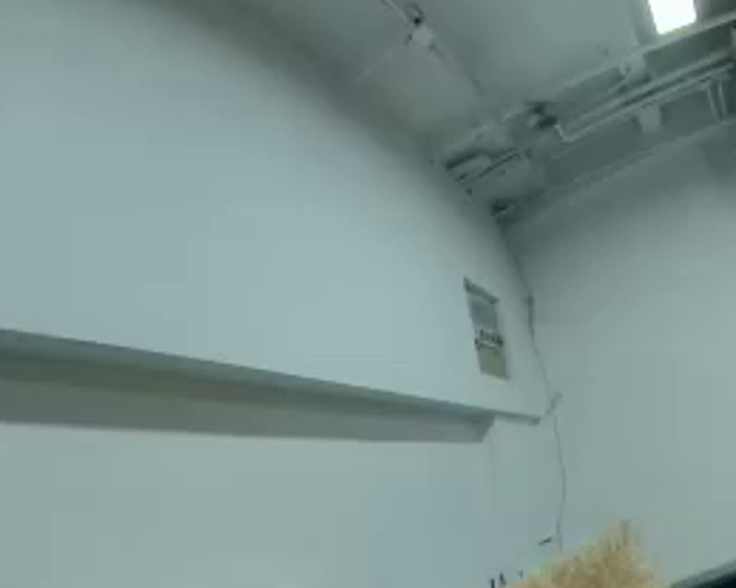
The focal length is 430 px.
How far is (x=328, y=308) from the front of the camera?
1425mm

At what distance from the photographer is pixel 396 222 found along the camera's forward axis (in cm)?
202.8

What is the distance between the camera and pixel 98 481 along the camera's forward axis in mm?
819

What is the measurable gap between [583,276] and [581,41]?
1.466 meters

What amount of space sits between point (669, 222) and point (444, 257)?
159.6 centimetres

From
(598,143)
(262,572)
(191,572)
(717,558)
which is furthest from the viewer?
(598,143)

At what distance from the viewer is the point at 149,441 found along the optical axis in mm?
951

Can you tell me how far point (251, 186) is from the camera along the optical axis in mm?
1391

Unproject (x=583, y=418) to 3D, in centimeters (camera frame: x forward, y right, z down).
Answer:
(249.2, 139.3, 75.3)

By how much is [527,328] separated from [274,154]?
2092 mm

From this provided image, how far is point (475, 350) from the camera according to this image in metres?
2.159

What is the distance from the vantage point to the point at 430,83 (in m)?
2.363

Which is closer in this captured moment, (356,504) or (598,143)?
(356,504)

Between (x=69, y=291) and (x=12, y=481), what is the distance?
1.384ft

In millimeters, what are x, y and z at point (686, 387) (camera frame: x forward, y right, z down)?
(2161, 1887, 467)

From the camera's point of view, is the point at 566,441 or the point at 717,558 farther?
the point at 566,441

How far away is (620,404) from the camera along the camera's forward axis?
2.379 meters

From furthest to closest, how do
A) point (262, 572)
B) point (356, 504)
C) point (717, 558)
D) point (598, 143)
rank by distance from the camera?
point (598, 143), point (717, 558), point (356, 504), point (262, 572)

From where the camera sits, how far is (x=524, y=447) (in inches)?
91.90

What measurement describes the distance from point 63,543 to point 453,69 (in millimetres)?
2423

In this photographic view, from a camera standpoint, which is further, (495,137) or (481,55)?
(495,137)

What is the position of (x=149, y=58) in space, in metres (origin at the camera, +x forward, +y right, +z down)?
(1.279, -0.682, -0.780)

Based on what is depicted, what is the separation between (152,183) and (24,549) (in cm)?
93.4
